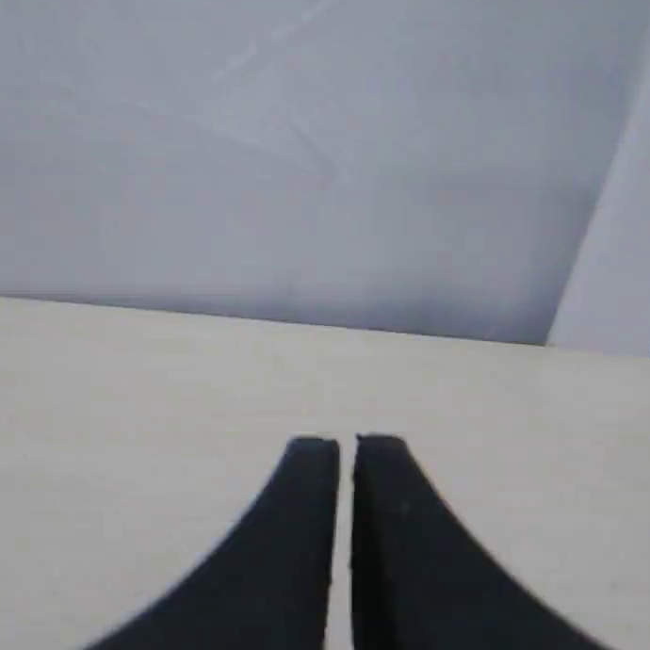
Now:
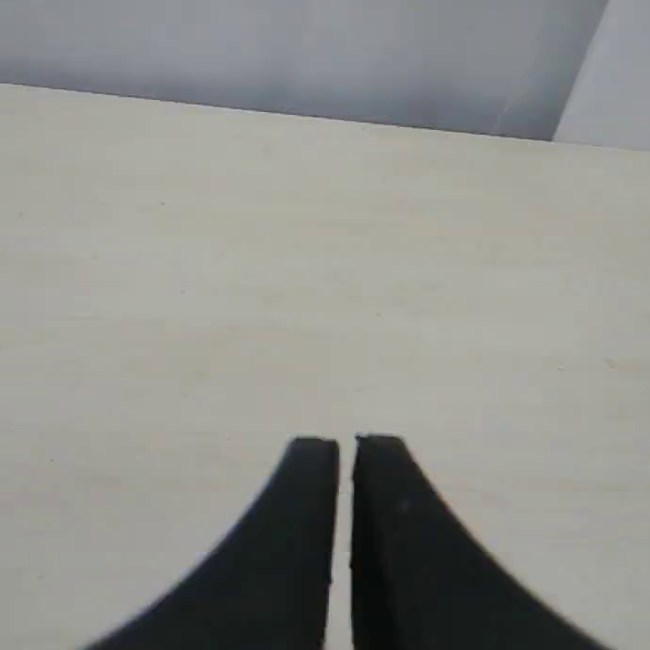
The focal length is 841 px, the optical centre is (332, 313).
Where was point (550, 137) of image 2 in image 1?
[544, 341]
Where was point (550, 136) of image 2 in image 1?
[544, 340]
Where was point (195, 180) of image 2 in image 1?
[201, 391]
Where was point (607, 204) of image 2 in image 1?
[603, 411]
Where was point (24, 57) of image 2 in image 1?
[44, 272]
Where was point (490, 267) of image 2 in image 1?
[490, 478]
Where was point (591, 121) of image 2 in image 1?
[582, 326]
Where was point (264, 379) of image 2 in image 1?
hidden
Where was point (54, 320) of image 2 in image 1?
[57, 543]
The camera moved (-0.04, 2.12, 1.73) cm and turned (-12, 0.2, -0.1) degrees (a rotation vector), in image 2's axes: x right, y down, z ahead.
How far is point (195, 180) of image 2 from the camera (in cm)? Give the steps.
Same point in image 1: (201, 391)
Lens distortion: small
Without the rotation = (201, 391) rotated by (12, -0.2, 0.1) degrees = (198, 214)
Shift in y = 214 - 180 = 34 px
Pixels from centre = 214 - 313 = -99 px
Depth = (focal length * move down - pixels from centre * move ahead) / shift = (841 * 2.12 - (-99) * 1.73) / 34 = (1782.92 - (-171.27)) / 34 = 1954.19 / 34 = 57.5 cm
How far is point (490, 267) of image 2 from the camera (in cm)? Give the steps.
Same point in image 1: (490, 478)
Lens distortion: small
Without the rotation = (490, 478) rotated by (12, -0.2, 0.1) degrees = (484, 300)
Shift in y = 300 - 267 = 33 px
Pixels from centre = 300 - 313 = -13 px
Depth = (focal length * move down - pixels from centre * move ahead) / shift = (841 * 2.12 - (-13) * 1.73) / 33 = (1782.92 - (-22.49)) / 33 = 1805.41 / 33 = 54.7 cm
